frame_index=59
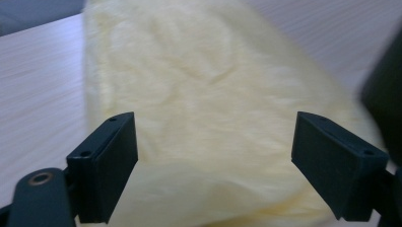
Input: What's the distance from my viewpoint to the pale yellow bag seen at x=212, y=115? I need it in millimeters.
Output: Around 221 mm.
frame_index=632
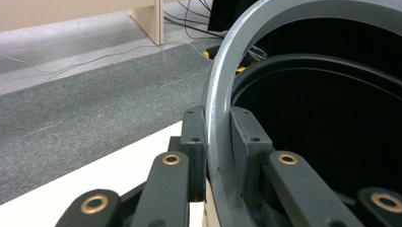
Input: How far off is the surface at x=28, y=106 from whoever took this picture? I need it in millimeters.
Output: Around 1223 mm.
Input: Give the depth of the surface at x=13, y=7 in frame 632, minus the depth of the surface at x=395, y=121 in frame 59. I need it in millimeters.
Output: 895 mm.
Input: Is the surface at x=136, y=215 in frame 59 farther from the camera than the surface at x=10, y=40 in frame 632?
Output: No.
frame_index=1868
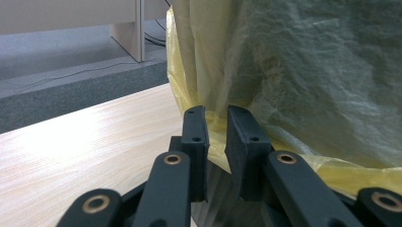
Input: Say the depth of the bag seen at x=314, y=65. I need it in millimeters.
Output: Around 81 mm.
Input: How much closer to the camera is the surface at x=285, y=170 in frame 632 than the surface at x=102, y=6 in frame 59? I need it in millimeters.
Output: 308 mm.
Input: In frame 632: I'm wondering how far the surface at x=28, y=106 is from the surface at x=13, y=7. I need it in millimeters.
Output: Around 517 mm.
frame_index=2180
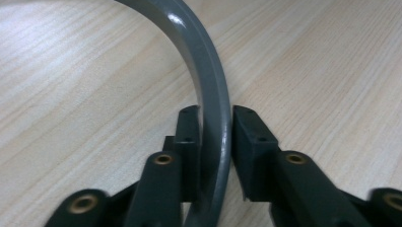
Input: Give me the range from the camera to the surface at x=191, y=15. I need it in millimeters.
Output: Around 115 mm.
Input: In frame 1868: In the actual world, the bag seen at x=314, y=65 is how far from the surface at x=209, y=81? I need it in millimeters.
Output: Around 50 mm.
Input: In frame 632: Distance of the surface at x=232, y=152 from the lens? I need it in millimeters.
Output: Around 91 mm.
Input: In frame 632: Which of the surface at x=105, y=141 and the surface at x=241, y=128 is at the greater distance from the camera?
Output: The surface at x=105, y=141.
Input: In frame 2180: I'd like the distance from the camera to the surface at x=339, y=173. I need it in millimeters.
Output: Around 111 mm.
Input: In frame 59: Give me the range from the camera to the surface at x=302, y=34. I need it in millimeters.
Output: Around 316 mm.
